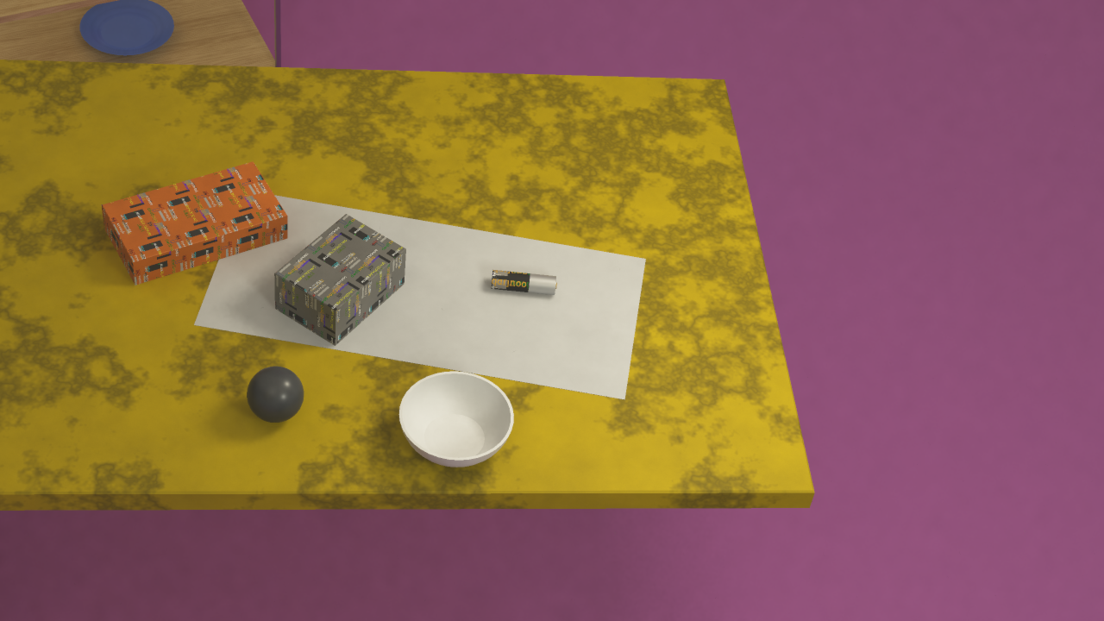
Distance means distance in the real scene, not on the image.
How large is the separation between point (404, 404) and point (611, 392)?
22.8 cm

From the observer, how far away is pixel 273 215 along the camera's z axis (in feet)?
6.46

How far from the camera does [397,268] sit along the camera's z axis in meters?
1.93

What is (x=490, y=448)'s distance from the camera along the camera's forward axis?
1.81 meters

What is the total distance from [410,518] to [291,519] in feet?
0.55

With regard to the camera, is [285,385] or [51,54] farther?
[51,54]

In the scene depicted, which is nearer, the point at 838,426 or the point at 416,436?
the point at 416,436

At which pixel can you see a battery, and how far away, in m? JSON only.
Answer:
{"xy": [523, 282], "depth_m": 1.964}

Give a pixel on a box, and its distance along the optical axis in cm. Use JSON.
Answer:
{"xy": [194, 222], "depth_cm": 194.9}

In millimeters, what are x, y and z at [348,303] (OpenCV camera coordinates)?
(-211, -8, 1873)

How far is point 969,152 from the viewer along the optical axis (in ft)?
10.67

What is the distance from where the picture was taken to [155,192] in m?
1.97

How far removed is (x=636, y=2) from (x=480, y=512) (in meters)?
1.25

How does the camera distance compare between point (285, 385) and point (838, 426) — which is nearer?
point (285, 385)

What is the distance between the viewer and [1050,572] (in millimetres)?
2631

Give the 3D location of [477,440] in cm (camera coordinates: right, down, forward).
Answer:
(-7.5, 13.1, 182.7)

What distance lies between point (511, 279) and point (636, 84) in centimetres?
39.9

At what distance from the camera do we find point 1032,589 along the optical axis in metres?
2.61

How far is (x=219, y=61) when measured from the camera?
319.6cm
